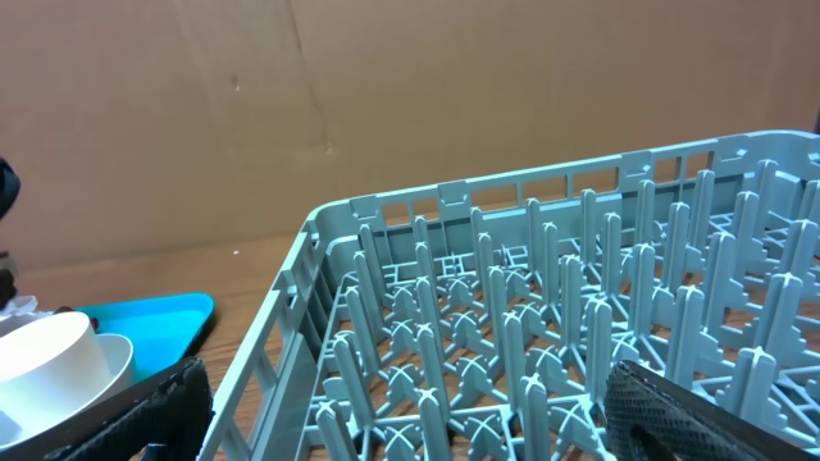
Does the dish rack @ x=465, y=300 lie closer than 70 centimetres to the tips of the claw? (Y/N) -> Y.
